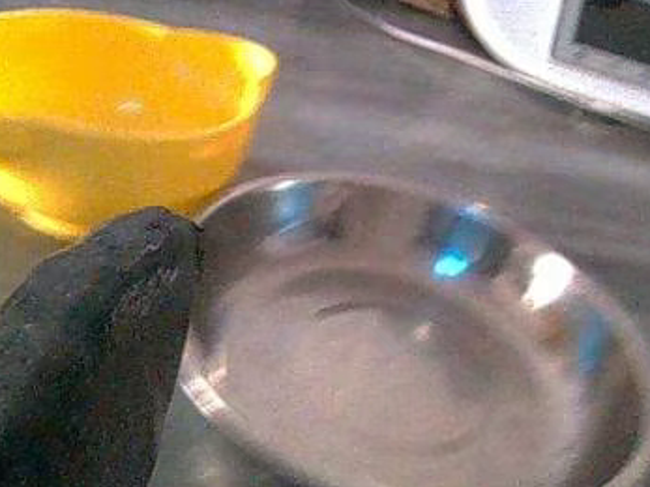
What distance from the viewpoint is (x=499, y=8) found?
0.54 m

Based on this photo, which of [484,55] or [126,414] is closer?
[126,414]

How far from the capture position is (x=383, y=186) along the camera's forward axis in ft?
0.98

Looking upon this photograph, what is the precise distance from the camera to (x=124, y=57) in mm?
309

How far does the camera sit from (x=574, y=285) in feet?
0.92

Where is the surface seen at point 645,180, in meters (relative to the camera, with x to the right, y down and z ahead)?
(0.206, -0.040, 0.474)

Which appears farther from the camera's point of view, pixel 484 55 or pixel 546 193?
pixel 484 55

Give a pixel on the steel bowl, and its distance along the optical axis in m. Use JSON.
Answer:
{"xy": [414, 373], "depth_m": 0.250}

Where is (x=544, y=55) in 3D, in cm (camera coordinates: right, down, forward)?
(15.9, -13.7, 53.5)

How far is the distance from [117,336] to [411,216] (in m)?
0.23

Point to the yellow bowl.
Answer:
(77,113)

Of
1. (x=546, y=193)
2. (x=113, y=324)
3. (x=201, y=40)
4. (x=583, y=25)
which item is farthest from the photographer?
(x=583, y=25)

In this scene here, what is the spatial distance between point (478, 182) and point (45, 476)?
357mm

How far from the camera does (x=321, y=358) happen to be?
9.64 inches

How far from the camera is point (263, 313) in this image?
0.817 ft

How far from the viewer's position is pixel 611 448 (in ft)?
0.74

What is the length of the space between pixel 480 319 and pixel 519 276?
27 millimetres

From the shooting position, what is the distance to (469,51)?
579 mm

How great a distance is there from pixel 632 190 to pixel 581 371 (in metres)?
0.24
